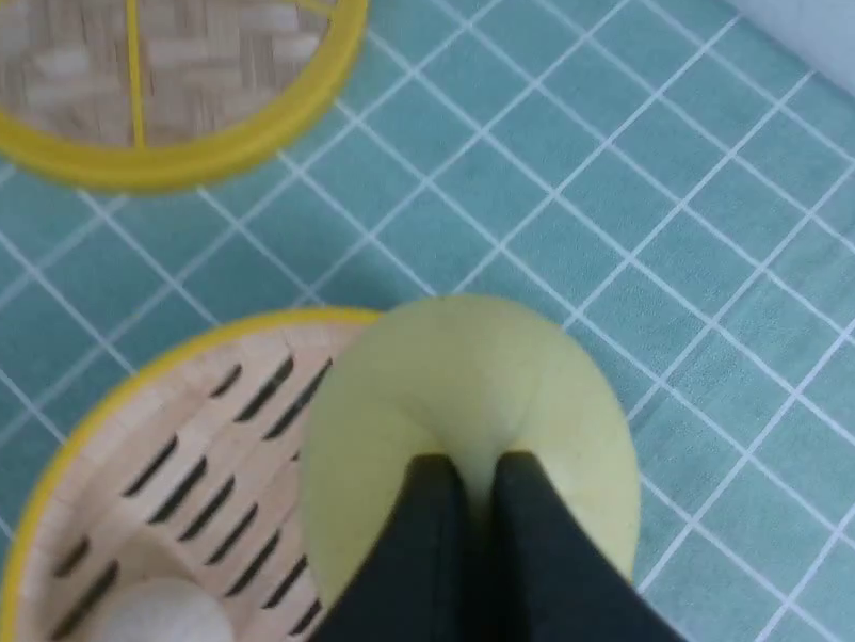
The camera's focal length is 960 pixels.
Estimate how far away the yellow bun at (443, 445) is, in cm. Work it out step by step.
True size ~ 4.4 cm
Opposite edges: (301, 458), (627, 429)
Apparent size = sqrt((627 - 301)**2 + (458 - 429)**2) = 327 px
Distance from the camera = focal length * true size / apparent size = 960 * 4.4 / 327 = 12.9 cm
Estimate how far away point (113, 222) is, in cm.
45.4
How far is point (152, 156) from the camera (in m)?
0.442
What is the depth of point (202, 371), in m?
0.400
